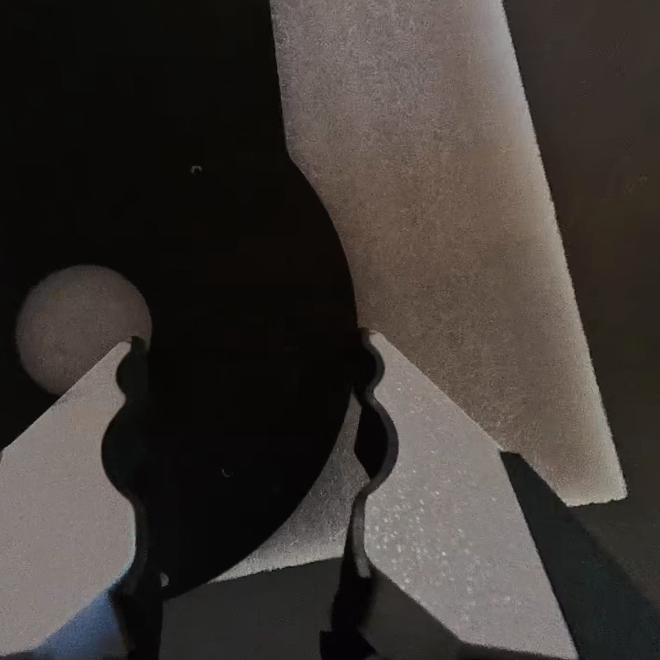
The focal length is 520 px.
Give me the range from the camera to point column 263, row 165. (Unit: metres) Number only.
0.163
depth of point column 627, row 482
(Unit: metres) Number only.
0.168
Find the depth of point column 388, row 150. (Unit: metres) Number only.
0.172
